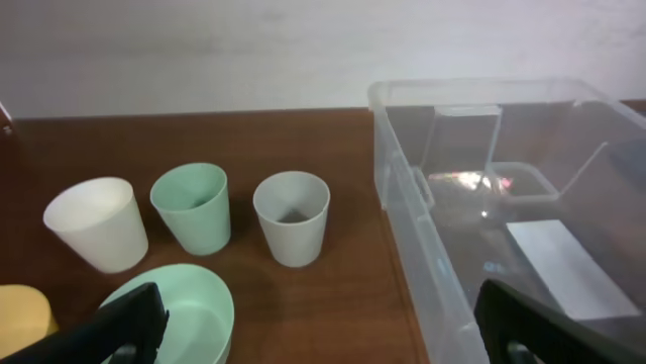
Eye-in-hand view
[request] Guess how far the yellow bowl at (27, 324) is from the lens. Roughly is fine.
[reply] approximately 273 millimetres
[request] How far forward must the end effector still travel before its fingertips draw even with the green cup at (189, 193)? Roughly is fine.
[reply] approximately 267 millimetres
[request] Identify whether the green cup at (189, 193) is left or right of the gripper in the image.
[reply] left
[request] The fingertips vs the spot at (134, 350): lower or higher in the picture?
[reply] higher
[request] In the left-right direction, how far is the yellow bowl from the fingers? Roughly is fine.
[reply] 249 millimetres left
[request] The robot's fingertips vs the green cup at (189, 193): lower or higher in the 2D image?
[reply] lower
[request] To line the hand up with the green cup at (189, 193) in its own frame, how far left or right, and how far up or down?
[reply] 158 millimetres left, 107 millimetres down
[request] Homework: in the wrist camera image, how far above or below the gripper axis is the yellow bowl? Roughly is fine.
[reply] 155 millimetres down
